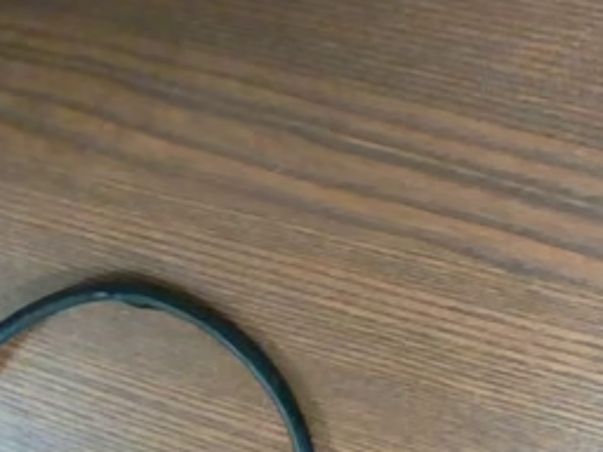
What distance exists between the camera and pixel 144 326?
235 millimetres

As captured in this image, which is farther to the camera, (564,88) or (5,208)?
(5,208)

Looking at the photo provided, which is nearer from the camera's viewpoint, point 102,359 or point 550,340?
point 550,340

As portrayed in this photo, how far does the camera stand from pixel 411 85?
0.695 feet

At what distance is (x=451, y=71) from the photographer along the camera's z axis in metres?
0.21

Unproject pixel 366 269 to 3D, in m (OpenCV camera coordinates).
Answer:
(0.018, 0.012, 0.217)

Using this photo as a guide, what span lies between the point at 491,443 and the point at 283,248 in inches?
3.13

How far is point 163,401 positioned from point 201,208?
6.0 centimetres

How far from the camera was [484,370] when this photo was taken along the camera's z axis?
0.21 m

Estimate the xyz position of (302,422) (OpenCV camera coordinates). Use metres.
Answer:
(0.001, 0.057, 0.223)

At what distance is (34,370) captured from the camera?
0.24 metres

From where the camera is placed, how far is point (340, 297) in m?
0.22

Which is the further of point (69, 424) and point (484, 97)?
point (69, 424)

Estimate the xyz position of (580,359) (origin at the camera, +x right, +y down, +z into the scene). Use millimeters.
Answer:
(75, 36, 203)

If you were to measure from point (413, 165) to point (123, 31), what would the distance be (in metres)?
0.10

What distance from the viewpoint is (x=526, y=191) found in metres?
0.20

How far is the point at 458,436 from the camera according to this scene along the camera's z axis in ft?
0.69

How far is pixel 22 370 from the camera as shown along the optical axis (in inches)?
9.69

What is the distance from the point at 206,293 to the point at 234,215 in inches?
0.98

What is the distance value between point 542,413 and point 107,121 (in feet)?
0.50

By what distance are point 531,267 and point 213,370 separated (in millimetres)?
97
